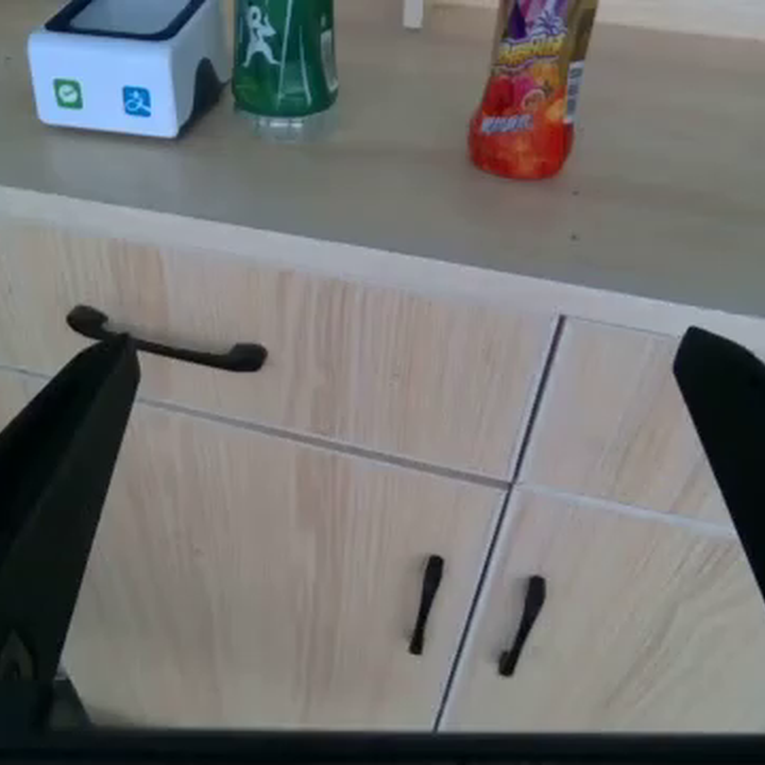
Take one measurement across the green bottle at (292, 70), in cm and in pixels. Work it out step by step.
Real span ≈ 6.1 cm
Edges: (234, 70), (334, 70)
Apparent span = 334 - 234 = 100 px
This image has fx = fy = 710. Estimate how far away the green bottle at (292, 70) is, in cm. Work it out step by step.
Distance = focal length × real span / apparent span = 710 × 6.1 / 100 = 43.3 cm
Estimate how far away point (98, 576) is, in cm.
75.3
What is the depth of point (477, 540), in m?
0.52
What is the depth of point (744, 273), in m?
0.37
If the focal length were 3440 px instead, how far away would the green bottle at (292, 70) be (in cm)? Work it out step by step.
Distance = focal length × real span / apparent span = 3440 × 6.1 / 100 = 209.8 cm
